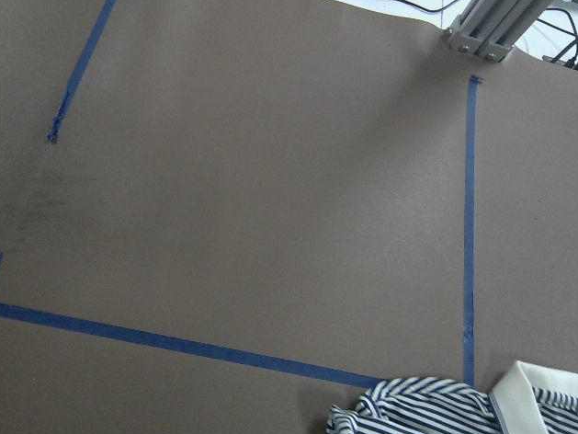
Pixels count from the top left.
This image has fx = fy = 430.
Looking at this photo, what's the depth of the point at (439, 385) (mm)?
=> 355
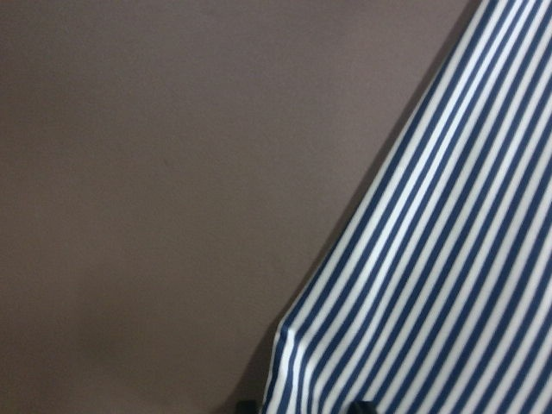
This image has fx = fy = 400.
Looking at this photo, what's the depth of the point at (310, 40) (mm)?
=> 168
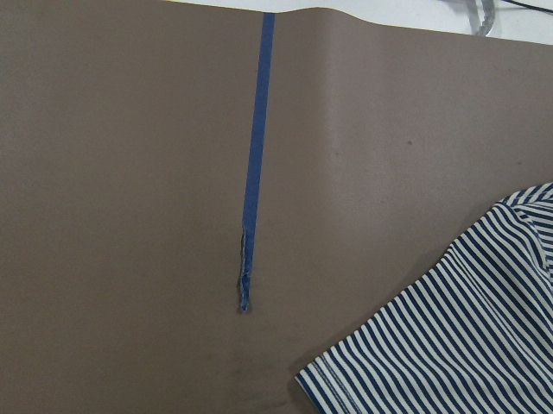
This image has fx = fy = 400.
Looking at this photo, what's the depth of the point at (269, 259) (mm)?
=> 218
